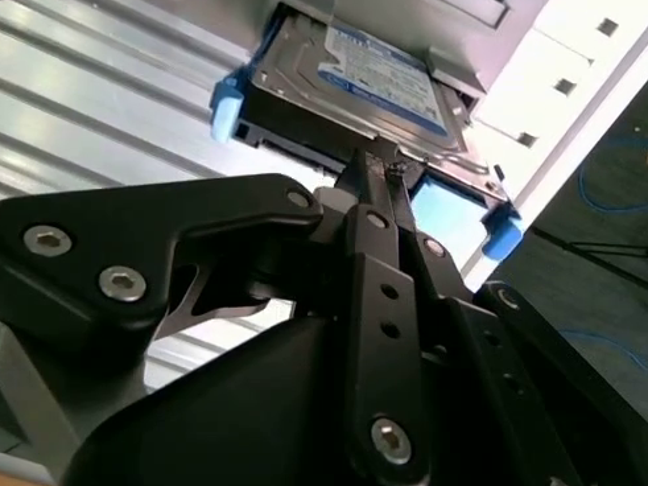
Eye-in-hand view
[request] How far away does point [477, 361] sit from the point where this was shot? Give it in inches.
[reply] 3.4 in
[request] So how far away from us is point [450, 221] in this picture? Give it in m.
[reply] 0.189 m
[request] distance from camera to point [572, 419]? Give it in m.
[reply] 0.097 m
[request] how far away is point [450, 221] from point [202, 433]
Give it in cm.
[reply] 14.3 cm
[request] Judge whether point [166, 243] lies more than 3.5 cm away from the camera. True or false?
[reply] True
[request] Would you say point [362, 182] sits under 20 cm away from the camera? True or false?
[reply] True
